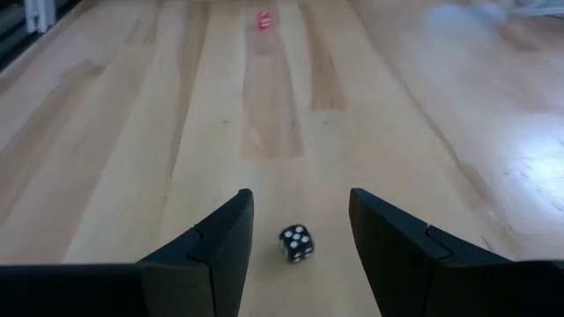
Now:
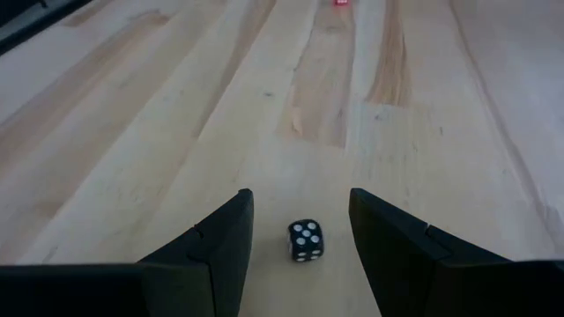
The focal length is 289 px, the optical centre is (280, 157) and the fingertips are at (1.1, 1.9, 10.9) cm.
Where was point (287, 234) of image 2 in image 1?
[279, 241]
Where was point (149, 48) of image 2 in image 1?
[93, 102]
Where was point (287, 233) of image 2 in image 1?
[279, 241]
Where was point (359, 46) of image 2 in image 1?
[291, 62]
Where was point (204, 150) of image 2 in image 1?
[182, 184]
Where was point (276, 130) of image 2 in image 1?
[241, 152]
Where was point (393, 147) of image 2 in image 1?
[344, 145]
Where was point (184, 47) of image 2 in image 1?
[130, 93]
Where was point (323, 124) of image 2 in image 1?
[281, 138]
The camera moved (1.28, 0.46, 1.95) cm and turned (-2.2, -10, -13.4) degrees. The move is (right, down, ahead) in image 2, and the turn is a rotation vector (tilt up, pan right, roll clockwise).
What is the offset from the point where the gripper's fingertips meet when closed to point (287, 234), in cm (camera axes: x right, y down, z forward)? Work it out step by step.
Match in image 1: (279, 241)
Lens distortion: small
Corrected for the turn = (279, 241) rotated by (2.2, 10, 13.4) degrees = (311, 233)
Parallax in x = 311 - 287 = 24 px
Pixels from centre = 311 - 280 = 31 px
Depth = (focal length * move right - pixels from centre * move ahead) / parallax = (289 * 1.28 - 31 * 1.95) / 24 = (369.92 - 60.45) / 24 = 309.47 / 24 = 12.9 cm
Right of the camera = (x - centre x) * depth / focal length = (287 - 280) * 12.9 / 289 = 0.3 cm
Down from the camera = (y - centre y) * depth / focal length = (234 - 157) * 12.9 / 289 = 3.4 cm
From the fingertips = (right, down, depth) - fingertips = (0.3, 3.4, 12.9) - (1.1, 1.9, 10.9) = (-0.8, 1.5, 2.0) cm
Would the fingertips close on that exact spot? no
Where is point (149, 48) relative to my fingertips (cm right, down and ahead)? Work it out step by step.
Match in image 1: (93, 102)
Lens distortion: small
Corrected for the turn = (93, 102) rotated by (2.2, 10, 13.4) degrees = (173, 62)
Parallax in x = 173 - 149 = 24 px
Pixels from centre = 173 - 280 = -107 px
Depth = (focal length * move right - pixels from centre * move ahead) / parallax = (289 * 1.28 - (-107) * 1.95) / 24 = (369.92 - (-208.65)) / 24 = 578.57 / 24 = 24.1 cm
Right of the camera = (x - centre x) * depth / focal length = (149 - 280) * 24.1 / 289 = -10.9 cm
Down from the camera = (y - centre y) * depth / focal length = (48 - 157) * 24.1 / 289 = -9.1 cm
From the fingertips = (right, down, depth) - fingertips = (-10.9, -9.1, 24.1) - (1.1, 1.9, 10.9) = (-12.0, -11.0, 13.2) cm
Would the fingertips close on that exact spot? no
